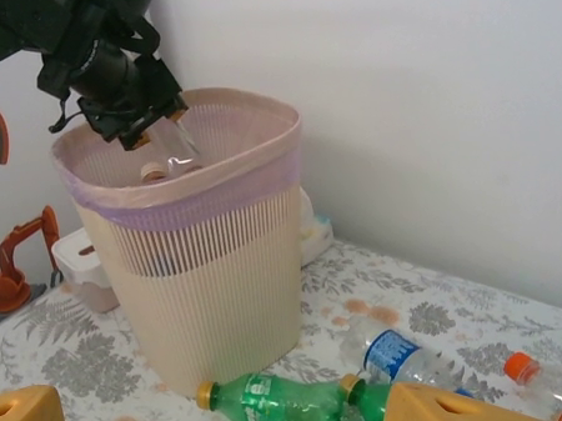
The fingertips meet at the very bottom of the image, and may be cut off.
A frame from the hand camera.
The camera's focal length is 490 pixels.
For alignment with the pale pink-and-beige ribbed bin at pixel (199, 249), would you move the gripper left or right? left
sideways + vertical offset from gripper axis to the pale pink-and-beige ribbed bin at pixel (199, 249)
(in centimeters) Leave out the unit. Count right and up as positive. [-2.2, -15.4]
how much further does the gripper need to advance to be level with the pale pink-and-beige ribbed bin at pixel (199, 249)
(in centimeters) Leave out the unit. 34.7
